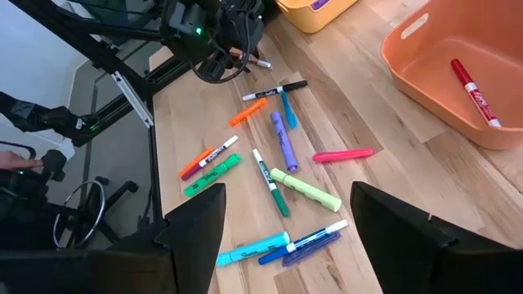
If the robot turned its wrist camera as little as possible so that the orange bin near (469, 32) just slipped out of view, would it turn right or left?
left

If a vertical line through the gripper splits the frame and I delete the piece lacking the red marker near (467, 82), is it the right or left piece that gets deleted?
left

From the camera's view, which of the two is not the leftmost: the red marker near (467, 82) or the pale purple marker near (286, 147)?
the red marker

